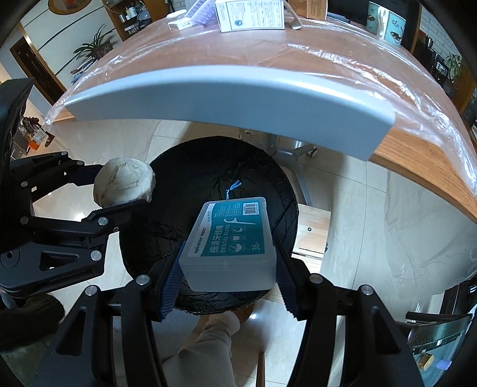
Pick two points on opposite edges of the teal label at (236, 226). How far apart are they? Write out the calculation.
True span ≈ 3.4 cm
Edges: (210, 228), (262, 226)
Apparent span = √((262 - 210)² + (228 - 226)²) = 52 px
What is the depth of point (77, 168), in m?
0.12
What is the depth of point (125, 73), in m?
0.15
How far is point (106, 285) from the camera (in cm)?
87.4
